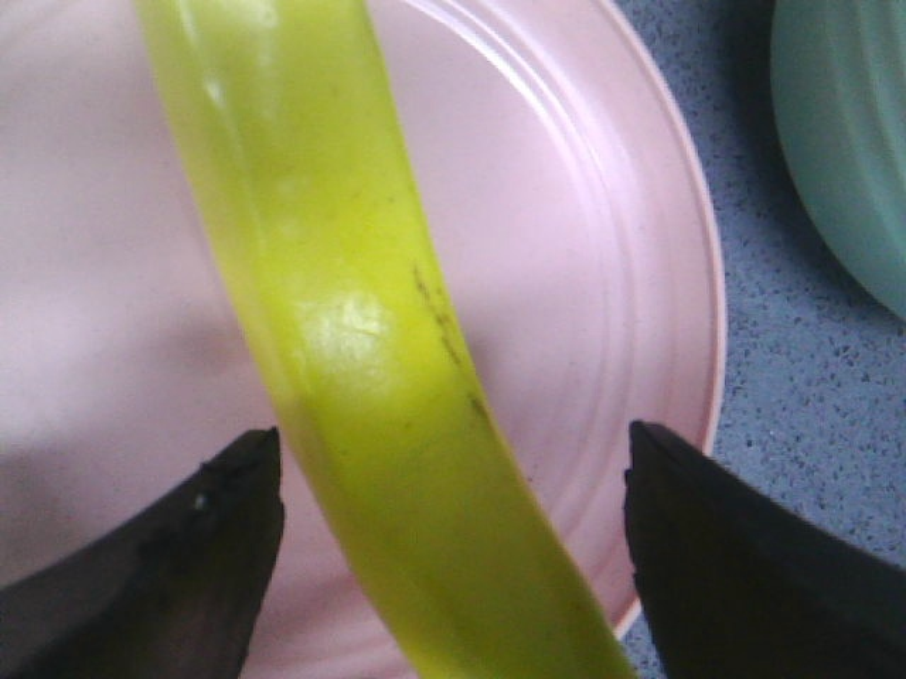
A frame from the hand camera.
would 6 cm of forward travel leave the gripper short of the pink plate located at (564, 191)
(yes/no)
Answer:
yes
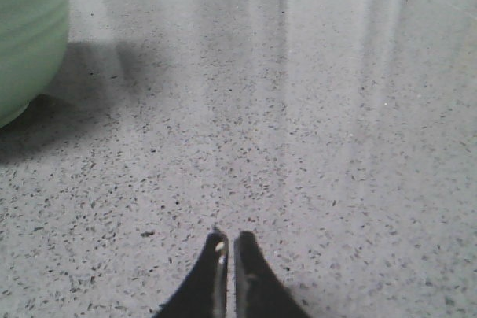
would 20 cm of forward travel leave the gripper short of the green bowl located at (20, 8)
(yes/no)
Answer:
no
